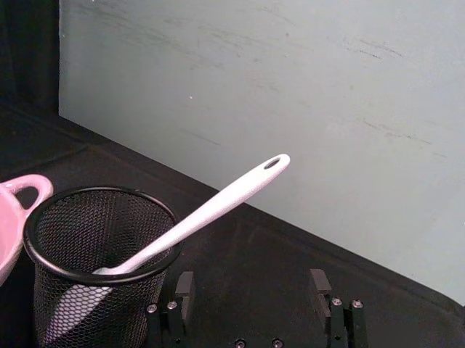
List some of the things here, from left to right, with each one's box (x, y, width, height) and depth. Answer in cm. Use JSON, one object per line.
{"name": "black mesh cup", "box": [24, 187, 157, 161], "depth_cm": 20.2}
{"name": "white spatula", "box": [45, 154, 245, 189], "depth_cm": 15.5}

